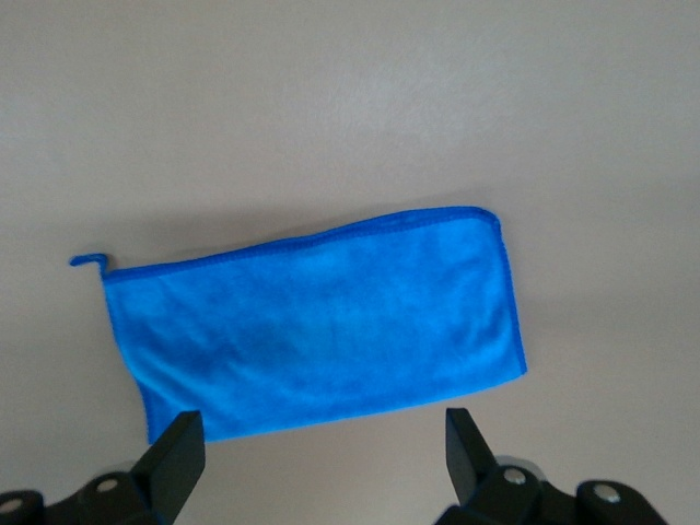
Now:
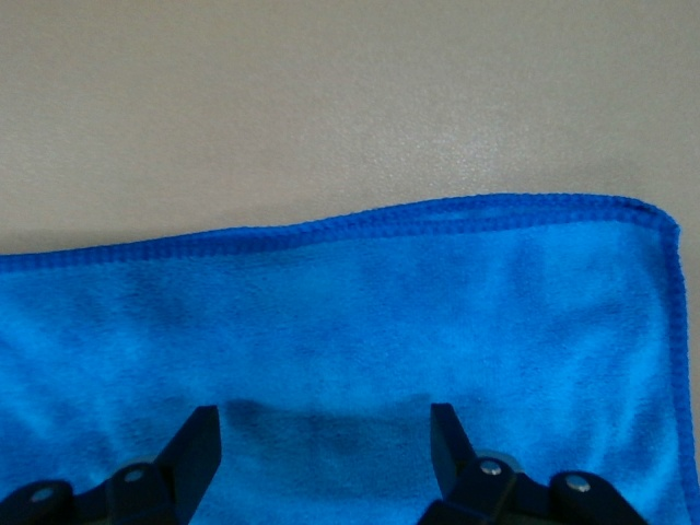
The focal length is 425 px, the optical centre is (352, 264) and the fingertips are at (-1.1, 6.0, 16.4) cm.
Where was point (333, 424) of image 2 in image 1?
[342, 329]
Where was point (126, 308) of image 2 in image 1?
[237, 283]
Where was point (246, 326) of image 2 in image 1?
[296, 285]
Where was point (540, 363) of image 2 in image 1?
[441, 290]
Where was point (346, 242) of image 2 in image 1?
[340, 241]
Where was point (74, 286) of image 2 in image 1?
[211, 274]
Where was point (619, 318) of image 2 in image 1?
[479, 265]
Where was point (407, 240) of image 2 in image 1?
[369, 237]
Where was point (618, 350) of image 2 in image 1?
[480, 280]
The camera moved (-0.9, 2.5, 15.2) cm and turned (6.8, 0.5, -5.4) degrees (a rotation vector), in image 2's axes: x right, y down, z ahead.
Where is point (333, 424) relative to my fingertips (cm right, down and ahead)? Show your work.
Same point in image 1: (342, 329)
Lens distortion: small
Corrected for the turn = (342, 329) rotated by (-6.8, -0.5, 5.4) degrees = (329, 380)
Disparity in y = 380 - 424 = -44 px
Pixels from centre = 380 - 264 = 116 px
Depth = (focal length * move down - pixels from centre * move ahead) / disparity = (425 * 2.5 - 116 * 15.2) / (-44) = (1062.5 - 1763.2) / (-44) = -700.7 / (-44) = 15.9 cm
Right of the camera = (x - centre x) * depth / focal length = (333 - 352) * 15.9 / 425 = -0.7 cm
Down from the camera = (y - centre y) * depth / focal length = (424 - 264) * 15.9 / 425 = 6.0 cm
Offset = (right, down, depth) - fingertips = (-0.7, 6.0, 15.9) - (-1.1, 6.0, 16.4) = (0.4, 0.0, -0.5) cm
Between the fingers? yes
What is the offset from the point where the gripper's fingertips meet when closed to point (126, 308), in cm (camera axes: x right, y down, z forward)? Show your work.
Same point in image 1: (237, 283)
Lens distortion: small
Corrected for the turn = (237, 283) rotated by (-6.8, -0.5, 5.4) degrees = (228, 323)
Disparity in x = 228 - 126 = 102 px
Pixels from centre = 228 - 352 = -124 px
Depth = (focal length * move right - pixels from centre * move ahead) / disparity = (425 * (-0.9) - (-124) * 15.2) / 102 = (-382.5 - (-1884.8)) / 102 = 1502.3 / 102 = 14.7 cm
Right of the camera = (x - centre x) * depth / focal length = (126 - 352) * 14.7 / 425 = -7.8 cm
Down from the camera = (y - centre y) * depth / focal length = (308 - 264) * 14.7 / 425 = 1.5 cm
Offset = (right, down, depth) - fingertips = (-7.8, 1.5, 14.7) - (-1.1, 6.0, 16.4) = (-6.7, -4.5, -1.7) cm
Between the fingers? no
